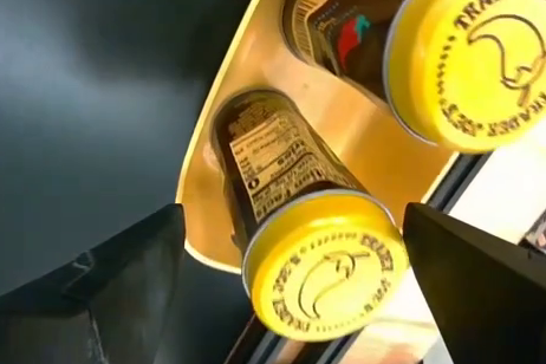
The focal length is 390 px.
In the gripper frame, the vertical correction needed to align with the yellow lid located at <480, 59> is 5 centimeters up.
I need to move sideways to line up with the yellow lid located at <480, 59>, and the move is 4 centimeters right.
